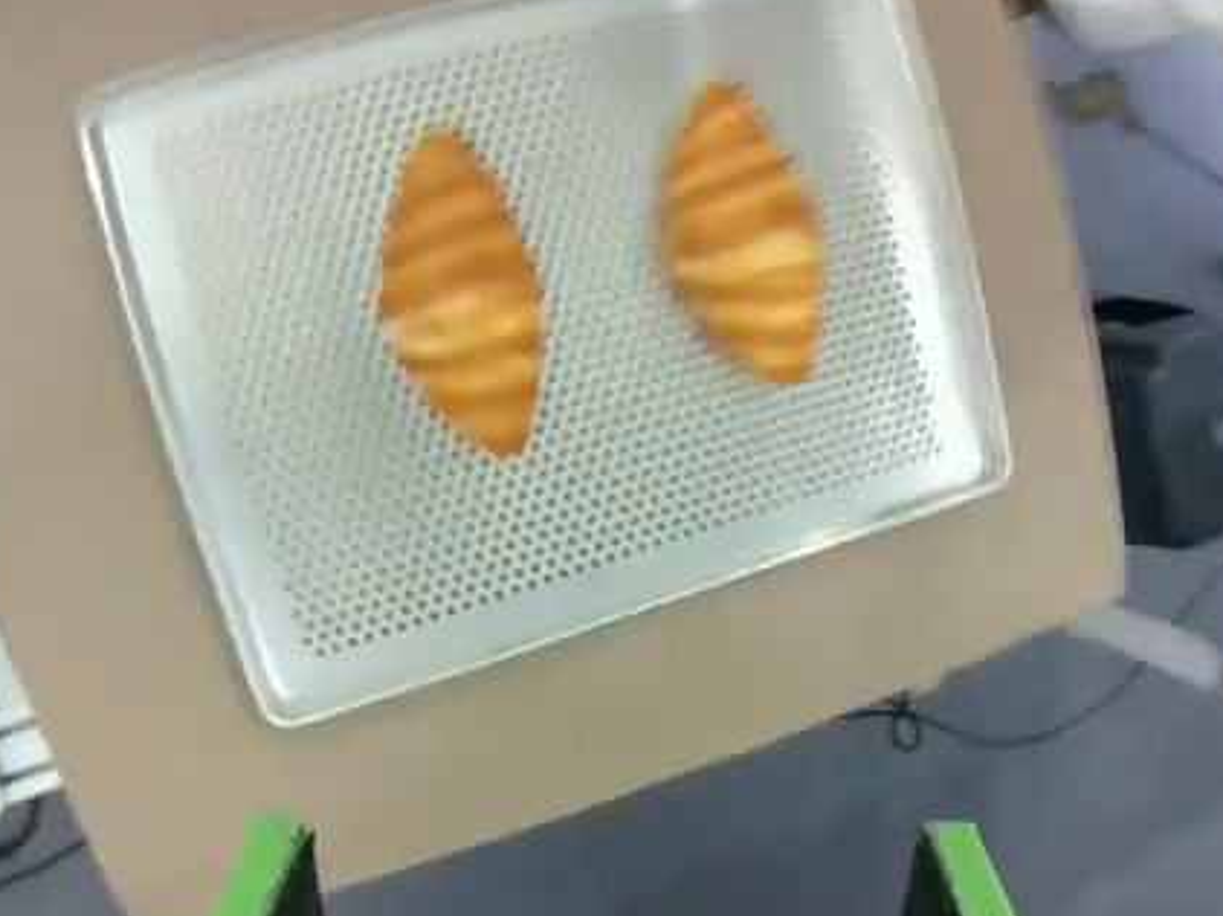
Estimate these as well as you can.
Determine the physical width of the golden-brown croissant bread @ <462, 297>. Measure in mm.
roughly 68 millimetres
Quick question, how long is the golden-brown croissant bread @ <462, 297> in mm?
roughly 121 millimetres
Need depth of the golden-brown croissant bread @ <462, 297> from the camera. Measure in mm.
roughly 424 millimetres
